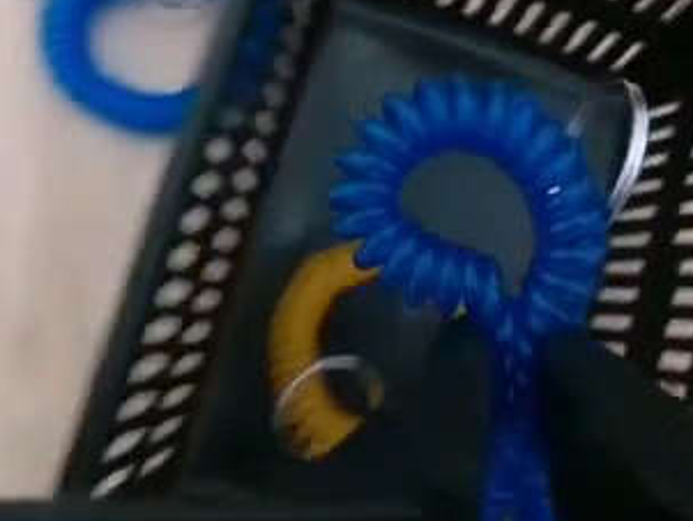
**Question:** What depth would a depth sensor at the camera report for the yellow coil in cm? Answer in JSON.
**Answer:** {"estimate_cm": 17.4}

